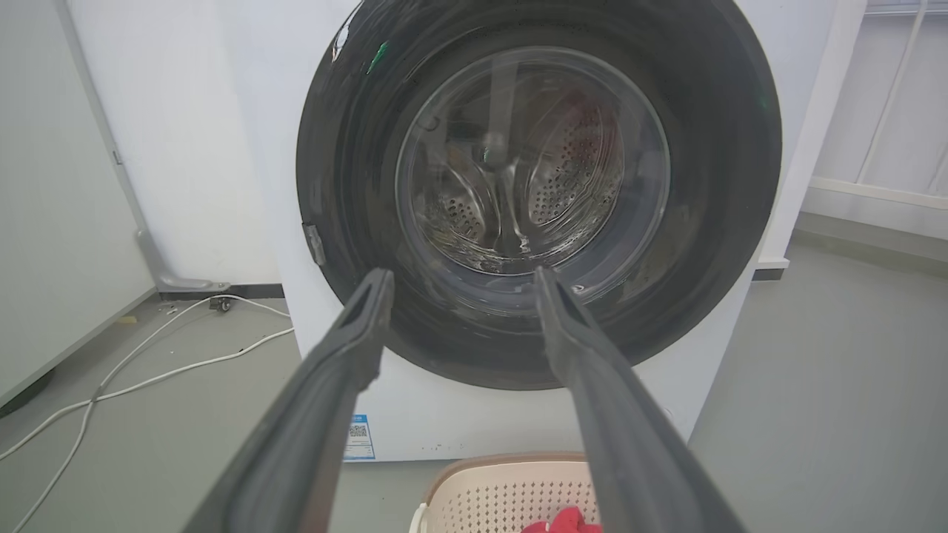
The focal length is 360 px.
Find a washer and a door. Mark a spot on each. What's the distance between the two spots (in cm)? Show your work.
Washer: at (444, 422), depth ≈ 57.1 cm
Door: at (711, 186), depth ≈ 37.6 cm
Gap in the image plane ≈ 44.9 cm
Depth gap = 57.1 − 37.6 = 19.5 cm
Straight-line distance = √(gap in the image plane² + depth gap²) = √(44.9² + 19.5²) = 49.0 cm
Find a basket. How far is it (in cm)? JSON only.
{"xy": [503, 491], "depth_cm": 50.4}
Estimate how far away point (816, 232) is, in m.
1.375
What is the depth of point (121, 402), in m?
0.780
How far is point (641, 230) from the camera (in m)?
0.449
